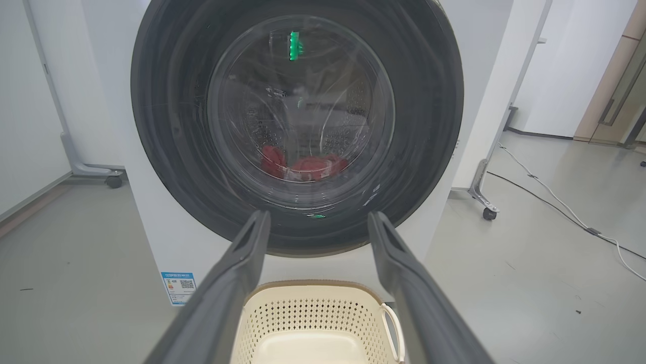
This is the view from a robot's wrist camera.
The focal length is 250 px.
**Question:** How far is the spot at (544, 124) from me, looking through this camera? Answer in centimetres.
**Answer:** 237.7 cm

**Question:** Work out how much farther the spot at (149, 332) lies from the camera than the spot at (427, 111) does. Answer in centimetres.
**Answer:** 14.8 cm

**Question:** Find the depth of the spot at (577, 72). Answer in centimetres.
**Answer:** 210.6 cm

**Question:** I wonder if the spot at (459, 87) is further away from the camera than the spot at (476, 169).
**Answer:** No

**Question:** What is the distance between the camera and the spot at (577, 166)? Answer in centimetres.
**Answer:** 176.7 cm

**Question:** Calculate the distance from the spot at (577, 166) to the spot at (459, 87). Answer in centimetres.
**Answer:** 224.4 cm

